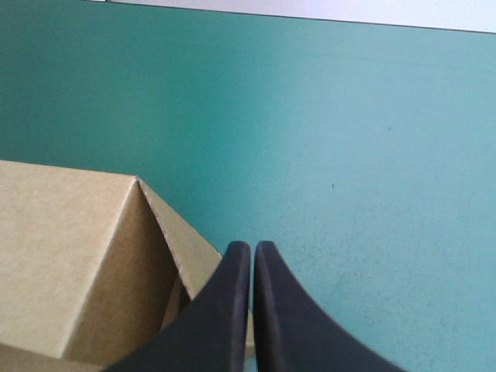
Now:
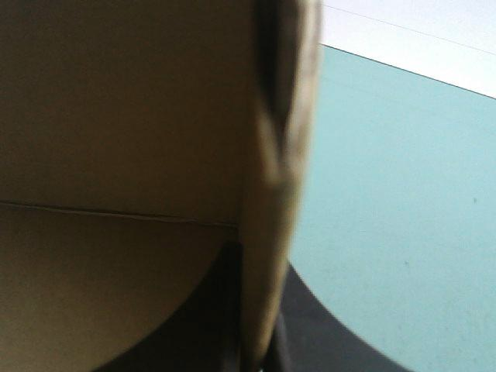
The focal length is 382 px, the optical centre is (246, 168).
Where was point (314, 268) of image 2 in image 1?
[279, 202]
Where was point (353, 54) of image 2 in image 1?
[313, 16]
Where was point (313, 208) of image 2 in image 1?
[279, 162]
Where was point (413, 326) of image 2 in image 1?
[341, 227]
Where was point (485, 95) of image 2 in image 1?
[430, 23]
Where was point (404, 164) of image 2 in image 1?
[347, 112]
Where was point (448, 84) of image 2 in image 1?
[396, 21]
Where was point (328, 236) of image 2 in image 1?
[289, 180]
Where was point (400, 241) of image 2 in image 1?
[337, 173]
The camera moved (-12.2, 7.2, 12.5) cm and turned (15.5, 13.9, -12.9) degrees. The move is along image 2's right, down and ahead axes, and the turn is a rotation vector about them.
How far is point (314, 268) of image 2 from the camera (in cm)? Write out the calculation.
In image 1: (279, 202)
Lens distortion: small
Without the rotation = (279, 202) rotated by (-15.5, -13.9, 12.9) degrees = (164, 308)
Parallax in x = 164 - 314 = -150 px
Pixels from centre = 164 - 246 = -82 px
Depth = (focal length × move right - pixels from centre × move ahead) / parallax = (382 × (-12.2) - (-82) × 12.5) / (-150) = (-4660.4 - (-1025)) / (-150) = -3635.4 / (-150) = 24.2 cm
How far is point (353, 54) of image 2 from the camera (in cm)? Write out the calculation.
In image 1: (313, 16)
Lens distortion: small
Without the rotation = (313, 16) rotated by (-15.5, -13.9, 12.9) degrees = (237, 135)
Parallax in x = 237 - 353 = -116 px
Pixels from centre = 237 - 246 = -9 px
Depth = (focal length × move right - pixels from centre × move ahead) / parallax = (382 × (-12.2) - (-9) × 12.5) / (-116) = (-4660.4 - (-112.5)) / (-116) = -4547.9 / (-116) = 39.2 cm
